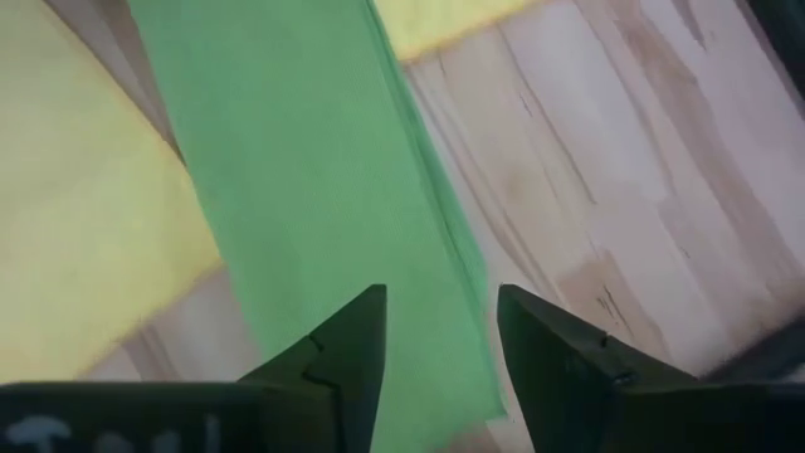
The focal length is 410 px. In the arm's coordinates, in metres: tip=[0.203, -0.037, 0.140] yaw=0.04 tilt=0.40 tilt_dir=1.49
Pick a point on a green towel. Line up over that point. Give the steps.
Green towel: pixel (328, 199)
Going straight down, the gripper lands at: (407, 267)
Error right in the image ≈ -0.051 m
Error up in the image ≈ 0.044 m
Image right, in the arm's axes = (cos(yaw), sin(yaw)) = (cos(0.04), sin(0.04)) = (0.999, 0.040)
Image up, in the arm's axes = (-sin(yaw), cos(yaw)) = (-0.040, 0.999)
Move = error right × image right + error up × image up = -0.051 × (0.999, 0.040) + 0.044 × (-0.040, 0.999) = (-0.053, 0.042) m
New position = tip + move = (0.203, -0.037) + (-0.053, 0.042) = (0.150, 0.005) m
Length of the move = √((-0.053)² + 0.042²) = 0.068 m
Lined up already (within 0.02 m)? 0.068 ≥ 0.02, so no
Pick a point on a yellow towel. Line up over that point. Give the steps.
Yellow towel: pixel (107, 246)
Going straight down, the gripper lands at: (407, 267)
Error right in the image ≈ -0.189 m
Error up in the image ≈ 0.013 m
Image right, in the arm's axes = (cos(yaw), sin(yaw)) = (cos(0.04), sin(0.04)) = (0.999, 0.040)
Image up, in the arm's axes = (-sin(yaw), cos(yaw)) = (-0.040, 0.999)
Move = error right × image right + error up × image up = -0.189 × (0.999, 0.040) + 0.013 × (-0.040, 0.999) = (-0.189, 0.005) m
New position = tip + move = (0.203, -0.037) + (-0.189, 0.005) = (0.014, -0.032) m
Length of the move = √((-0.189)² + 0.005²) = 0.189 m
Lined up already (within 0.02 m)? 0.189 ≥ 0.02, so no
